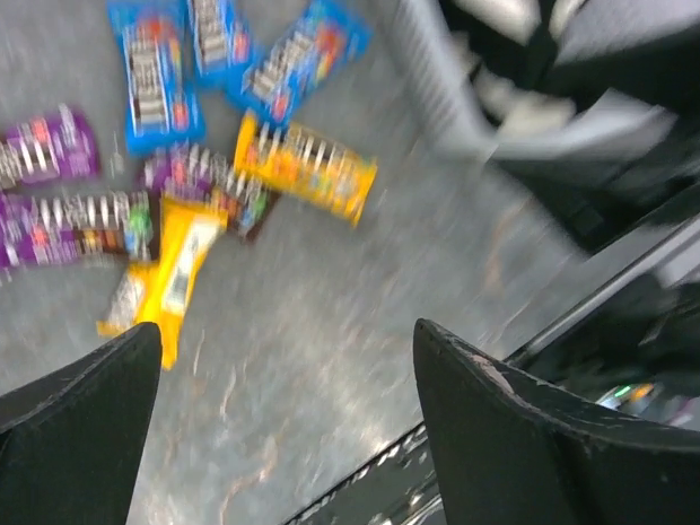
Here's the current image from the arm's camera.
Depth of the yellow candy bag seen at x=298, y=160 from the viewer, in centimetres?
42 centimetres.
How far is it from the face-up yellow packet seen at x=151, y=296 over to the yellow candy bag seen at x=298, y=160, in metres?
0.17 metres.
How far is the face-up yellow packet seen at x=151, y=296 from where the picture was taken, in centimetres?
38 centimetres.
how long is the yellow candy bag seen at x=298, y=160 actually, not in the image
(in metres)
0.12 metres.
